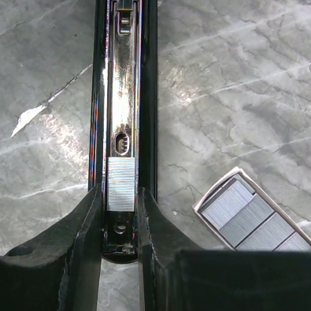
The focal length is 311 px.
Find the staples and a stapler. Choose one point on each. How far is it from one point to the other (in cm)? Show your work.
Staples: at (120, 184), depth ≈ 13.8 cm
Stapler: at (122, 64), depth ≈ 14.0 cm
Gap in the image plane ≈ 5.4 cm
Depth gap = 14.0 − 13.8 = 0.2 cm
Total distance = √(gap in the image plane² + depth gap²) = √(5.4² + 0.2²) = 5.4 cm
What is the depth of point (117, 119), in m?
0.14
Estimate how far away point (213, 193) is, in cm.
15.3
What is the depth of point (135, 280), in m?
0.17
